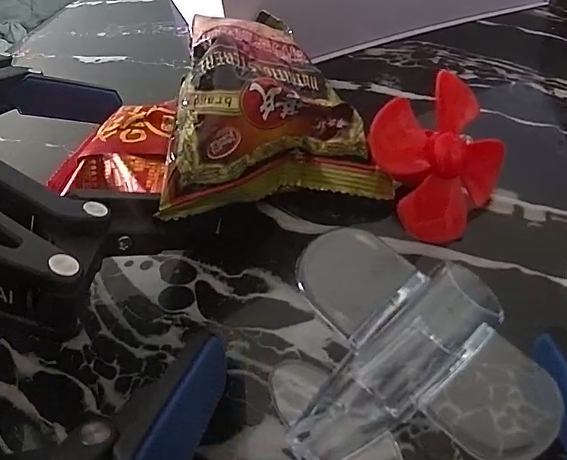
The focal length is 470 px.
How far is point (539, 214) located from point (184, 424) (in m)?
0.129

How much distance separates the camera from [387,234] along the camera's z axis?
5.84 inches

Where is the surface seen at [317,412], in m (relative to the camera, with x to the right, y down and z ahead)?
(0.007, 0.046, 0.112)

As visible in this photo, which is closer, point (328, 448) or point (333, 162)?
point (328, 448)

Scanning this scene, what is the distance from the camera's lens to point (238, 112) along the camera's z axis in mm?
132

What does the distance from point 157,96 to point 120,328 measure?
134 millimetres

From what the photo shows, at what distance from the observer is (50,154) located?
8.48 inches

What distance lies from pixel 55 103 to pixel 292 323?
146 millimetres

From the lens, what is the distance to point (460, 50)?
22.0 centimetres

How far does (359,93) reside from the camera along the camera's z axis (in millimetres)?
204

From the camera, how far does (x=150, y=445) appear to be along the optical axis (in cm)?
7.8

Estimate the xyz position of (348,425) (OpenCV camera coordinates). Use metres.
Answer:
(0.014, 0.048, 0.106)

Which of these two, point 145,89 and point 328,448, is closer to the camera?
point 328,448

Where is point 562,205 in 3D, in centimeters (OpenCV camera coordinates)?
(9.8, -0.8, 14.3)

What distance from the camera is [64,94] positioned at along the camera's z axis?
18.9 cm

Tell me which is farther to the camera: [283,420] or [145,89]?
[145,89]

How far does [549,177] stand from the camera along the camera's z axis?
152 mm

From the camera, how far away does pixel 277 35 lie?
0.527 ft

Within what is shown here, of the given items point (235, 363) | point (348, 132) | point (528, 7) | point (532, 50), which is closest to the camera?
point (235, 363)

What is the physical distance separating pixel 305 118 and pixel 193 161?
0.125ft

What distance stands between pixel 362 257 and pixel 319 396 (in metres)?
0.047

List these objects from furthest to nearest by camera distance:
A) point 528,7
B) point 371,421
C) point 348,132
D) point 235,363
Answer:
point 528,7, point 348,132, point 235,363, point 371,421

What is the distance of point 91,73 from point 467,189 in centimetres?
23.8
